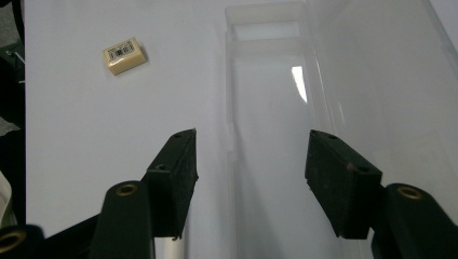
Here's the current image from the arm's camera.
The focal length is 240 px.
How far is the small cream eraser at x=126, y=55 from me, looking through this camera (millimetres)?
Its depth is about 208mm.
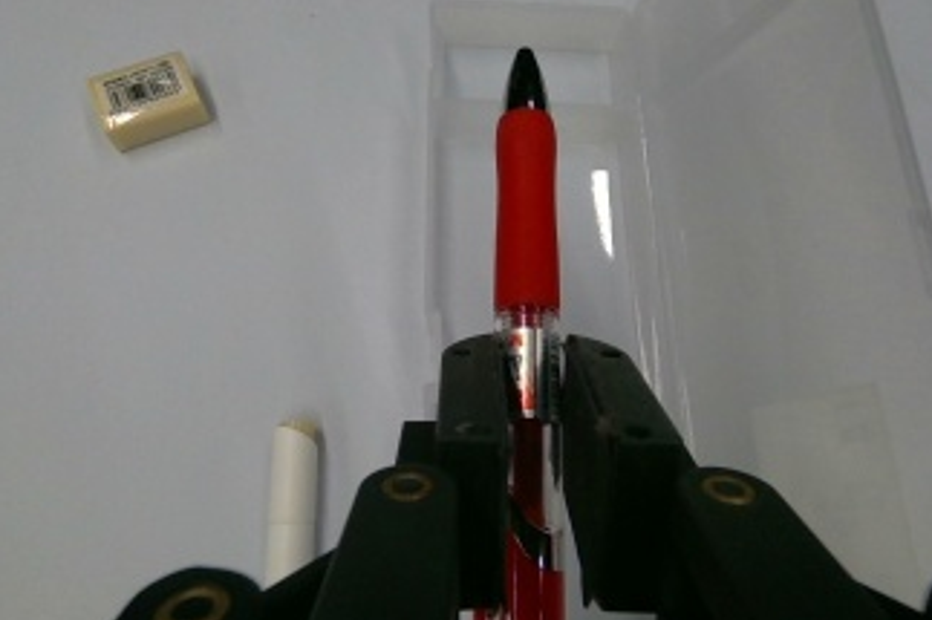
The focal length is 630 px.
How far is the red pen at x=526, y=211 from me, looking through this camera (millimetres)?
Its depth is about 109mm.
